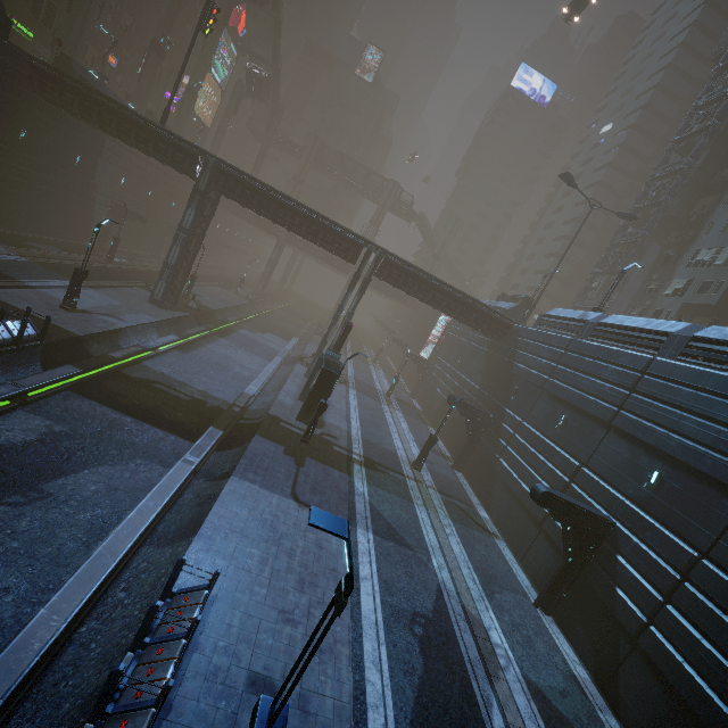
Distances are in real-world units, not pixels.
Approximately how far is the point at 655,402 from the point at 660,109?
210ft

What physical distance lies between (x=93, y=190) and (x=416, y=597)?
43418 mm

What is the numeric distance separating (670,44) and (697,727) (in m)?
82.8

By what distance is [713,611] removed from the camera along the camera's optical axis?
10.8 m

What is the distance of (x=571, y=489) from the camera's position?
57.2 ft

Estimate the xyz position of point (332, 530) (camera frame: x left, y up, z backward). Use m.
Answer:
(0.38, -2.02, -4.40)

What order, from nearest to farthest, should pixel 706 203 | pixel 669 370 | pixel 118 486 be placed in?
pixel 118 486, pixel 669 370, pixel 706 203

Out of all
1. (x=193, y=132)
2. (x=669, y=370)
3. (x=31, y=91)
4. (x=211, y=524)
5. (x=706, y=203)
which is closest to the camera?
(x=211, y=524)

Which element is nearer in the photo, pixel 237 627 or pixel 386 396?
pixel 237 627

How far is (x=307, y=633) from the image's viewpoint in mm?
9438

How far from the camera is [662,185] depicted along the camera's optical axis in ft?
128

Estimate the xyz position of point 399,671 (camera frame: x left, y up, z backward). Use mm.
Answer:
(-954, -8189, -9688)

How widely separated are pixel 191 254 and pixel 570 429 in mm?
30514

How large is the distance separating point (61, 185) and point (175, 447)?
30.5 m

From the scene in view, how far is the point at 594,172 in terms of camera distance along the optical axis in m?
59.7

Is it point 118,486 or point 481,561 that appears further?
point 481,561

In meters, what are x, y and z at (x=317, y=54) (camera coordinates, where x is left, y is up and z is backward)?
(10.09, 67.91, -79.75)

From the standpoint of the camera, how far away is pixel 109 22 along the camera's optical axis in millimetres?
40875

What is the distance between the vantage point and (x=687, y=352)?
15.7m

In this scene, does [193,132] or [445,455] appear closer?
[445,455]

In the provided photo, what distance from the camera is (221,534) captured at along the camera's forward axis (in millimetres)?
11055

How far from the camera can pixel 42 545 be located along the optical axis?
9.37 meters

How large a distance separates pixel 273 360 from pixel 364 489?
17738 mm
